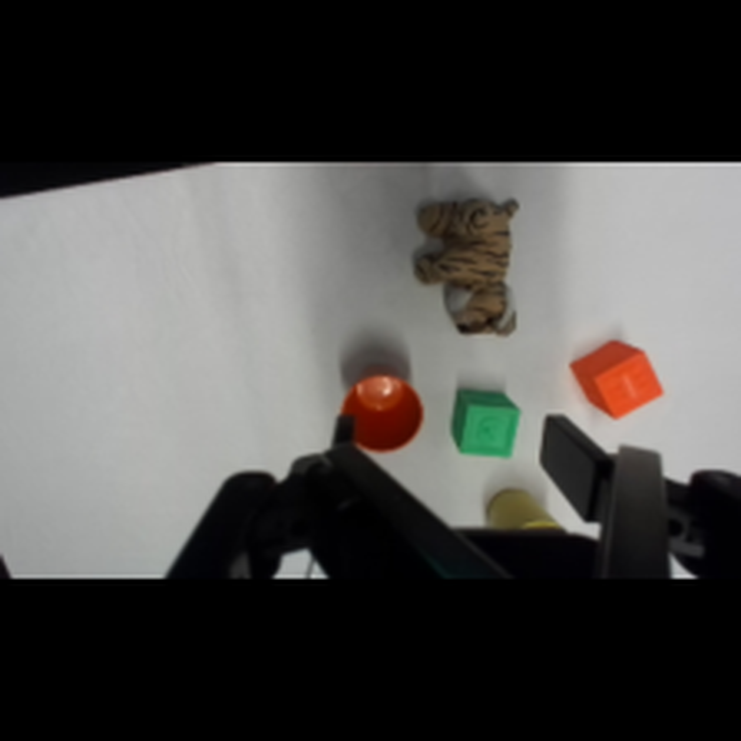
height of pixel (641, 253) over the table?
0.000 meters
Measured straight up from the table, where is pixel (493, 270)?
0.043 meters
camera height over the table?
0.439 meters
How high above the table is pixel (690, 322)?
0.000 meters
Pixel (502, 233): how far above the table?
0.045 meters
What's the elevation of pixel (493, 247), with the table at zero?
0.045 meters
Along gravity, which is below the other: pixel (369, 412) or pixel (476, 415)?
pixel (369, 412)
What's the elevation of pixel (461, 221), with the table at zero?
0.040 meters
